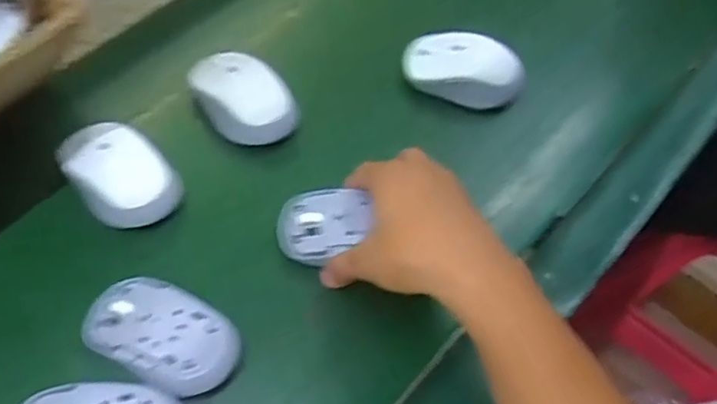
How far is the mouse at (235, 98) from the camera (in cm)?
50.3
